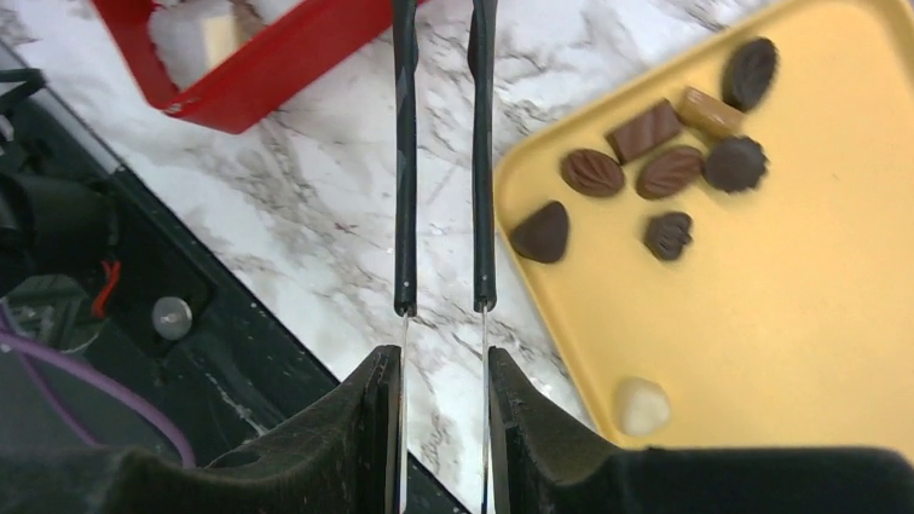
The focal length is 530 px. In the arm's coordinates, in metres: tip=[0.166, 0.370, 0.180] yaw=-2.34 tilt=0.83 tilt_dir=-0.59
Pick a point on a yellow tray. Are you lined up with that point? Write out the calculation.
Yellow tray: at (797, 331)
Where the gripper would land if lowered straight down: (510, 306)
Gap right in the picture ~ 0.155 m
Gap up in the picture ~ -0.012 m
Picture right, in the arm's axes = (cos(yaw), sin(yaw)) = (cos(-2.34), sin(-2.34)) = (-0.696, -0.718)
Picture up, in the arm's axes = (-sin(yaw), cos(yaw)) = (0.718, -0.696)
Move = gap right * picture right + gap up * picture up = 0.155 * (-0.696, -0.718) + (-0.012) * (0.718, -0.696) = (-0.116, -0.103) m
Goal = tip + move = (0.166, 0.370) + (-0.116, -0.103) = (0.050, 0.267) m
Length of the move = sqrt((-0.116)**2 + (-0.103)**2) = 0.155 m
Lined up (within 0.02 m)? 0.155 >= 0.02, so no
